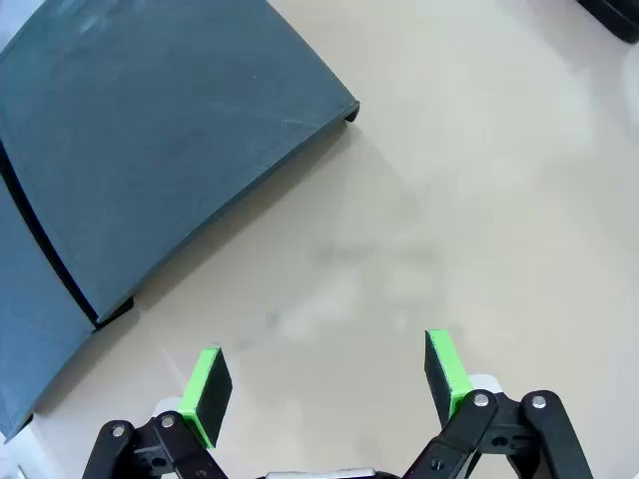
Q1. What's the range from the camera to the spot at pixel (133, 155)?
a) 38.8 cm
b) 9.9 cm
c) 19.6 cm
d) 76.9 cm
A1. c)

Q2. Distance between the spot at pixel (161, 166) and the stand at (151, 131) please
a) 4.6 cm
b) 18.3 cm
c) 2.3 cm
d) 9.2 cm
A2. c)

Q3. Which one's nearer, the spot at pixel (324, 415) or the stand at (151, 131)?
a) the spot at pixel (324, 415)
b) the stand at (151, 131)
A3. b)

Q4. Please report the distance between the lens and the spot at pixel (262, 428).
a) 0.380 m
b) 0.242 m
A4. b)

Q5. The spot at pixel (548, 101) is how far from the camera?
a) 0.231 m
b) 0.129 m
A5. a)

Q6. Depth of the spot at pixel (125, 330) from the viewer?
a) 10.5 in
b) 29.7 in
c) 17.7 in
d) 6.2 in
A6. a)

